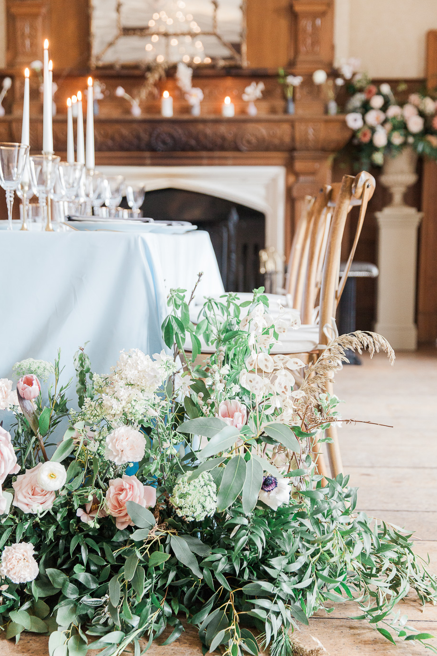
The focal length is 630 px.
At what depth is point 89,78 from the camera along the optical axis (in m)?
1.61

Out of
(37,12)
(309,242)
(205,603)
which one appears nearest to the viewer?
(205,603)

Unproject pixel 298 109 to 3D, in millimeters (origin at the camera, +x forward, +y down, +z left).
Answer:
(3869, -1344, -491)

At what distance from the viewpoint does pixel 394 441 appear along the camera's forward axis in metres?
2.21

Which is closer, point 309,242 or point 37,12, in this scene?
point 309,242

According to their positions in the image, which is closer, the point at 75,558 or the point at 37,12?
the point at 75,558

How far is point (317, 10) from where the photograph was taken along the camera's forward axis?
383 centimetres

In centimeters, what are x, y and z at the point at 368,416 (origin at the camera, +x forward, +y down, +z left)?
(251, 36, -60)

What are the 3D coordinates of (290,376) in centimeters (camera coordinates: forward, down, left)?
(108, 8, -12)

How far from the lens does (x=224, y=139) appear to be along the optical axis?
12.6ft

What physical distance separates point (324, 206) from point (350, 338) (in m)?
0.91

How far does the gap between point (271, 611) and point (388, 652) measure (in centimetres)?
21

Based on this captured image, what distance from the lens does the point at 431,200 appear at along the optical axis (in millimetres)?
4165

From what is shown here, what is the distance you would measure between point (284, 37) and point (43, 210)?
2.96 meters

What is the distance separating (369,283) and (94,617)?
3.53 meters

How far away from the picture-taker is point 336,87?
3956 millimetres

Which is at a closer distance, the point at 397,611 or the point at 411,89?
the point at 397,611

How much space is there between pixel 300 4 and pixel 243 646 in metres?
3.78

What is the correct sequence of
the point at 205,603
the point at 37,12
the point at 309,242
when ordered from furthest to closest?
the point at 37,12
the point at 309,242
the point at 205,603

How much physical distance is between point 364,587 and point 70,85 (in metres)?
3.64

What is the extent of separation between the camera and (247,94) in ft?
12.6

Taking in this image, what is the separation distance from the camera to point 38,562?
110cm

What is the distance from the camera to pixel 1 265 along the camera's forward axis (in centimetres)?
115
